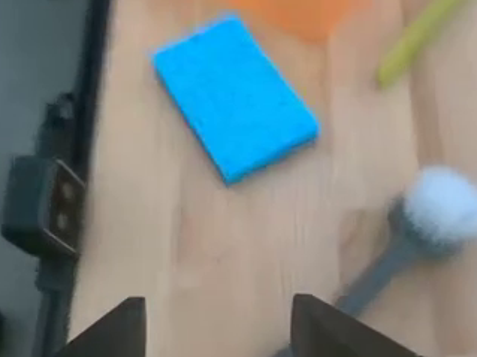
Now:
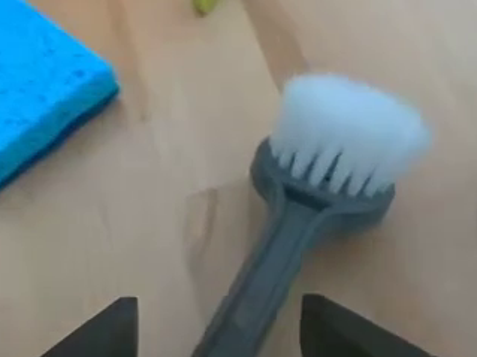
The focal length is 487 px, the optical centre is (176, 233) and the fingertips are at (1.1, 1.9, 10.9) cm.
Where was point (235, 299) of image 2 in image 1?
[364, 277]
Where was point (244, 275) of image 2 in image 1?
[372, 267]
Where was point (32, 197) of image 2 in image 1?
[256, 190]
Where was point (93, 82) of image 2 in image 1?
[306, 134]
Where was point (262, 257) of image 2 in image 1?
[382, 261]
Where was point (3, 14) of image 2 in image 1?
[257, 71]
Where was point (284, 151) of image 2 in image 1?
[411, 211]
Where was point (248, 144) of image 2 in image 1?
[392, 187]
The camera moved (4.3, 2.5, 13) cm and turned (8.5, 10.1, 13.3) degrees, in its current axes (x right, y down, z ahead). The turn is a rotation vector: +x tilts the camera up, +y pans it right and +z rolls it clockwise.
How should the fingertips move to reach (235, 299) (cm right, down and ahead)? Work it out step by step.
Match in image 1: (364, 277)
Lens distortion: too large to triangulate
Estimated depth: about 11.9 cm
Right of the camera = (x - centre x) * depth / focal length = (235 - 176) * 11.9 / 487 = 1.4 cm
Down from the camera = (y - centre y) * depth / focal length = (299 - 233) * 11.9 / 487 = 1.6 cm
From the fingertips = (right, down, depth) - fingertips = (1.4, 1.6, 11.9) - (1.1, 1.9, 10.9) = (0.3, -0.3, 1.0) cm
Would closing now pinch that exact spot? maybe
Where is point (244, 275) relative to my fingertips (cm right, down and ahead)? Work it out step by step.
Match in image 1: (372, 267)
Lens distortion: too large to triangulate
Estimated depth: about 12.1 cm
Right of the camera = (x - centre x) * depth / focal length = (244 - 176) * 12.1 / 487 = 1.7 cm
Down from the camera = (y - centre y) * depth / focal length = (275 - 233) * 12.1 / 487 = 1.0 cm
From the fingertips = (right, down, depth) - fingertips = (1.7, 1.0, 12.1) - (1.1, 1.9, 10.9) = (0.6, -0.9, 1.2) cm
Would closing now pinch that exact spot? maybe
